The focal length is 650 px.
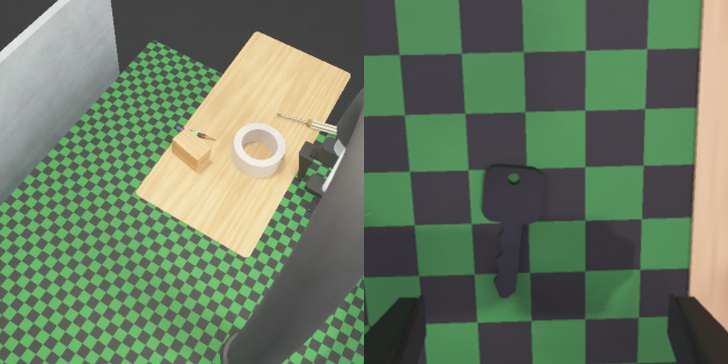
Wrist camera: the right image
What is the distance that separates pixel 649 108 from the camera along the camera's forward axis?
204 millimetres

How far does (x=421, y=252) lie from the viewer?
0.219 metres

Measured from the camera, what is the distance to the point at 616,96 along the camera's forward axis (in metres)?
0.202

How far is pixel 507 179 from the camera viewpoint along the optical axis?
0.207 metres

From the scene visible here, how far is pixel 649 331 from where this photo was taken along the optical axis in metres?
0.233

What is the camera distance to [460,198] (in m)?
0.212

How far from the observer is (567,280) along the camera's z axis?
0.736ft
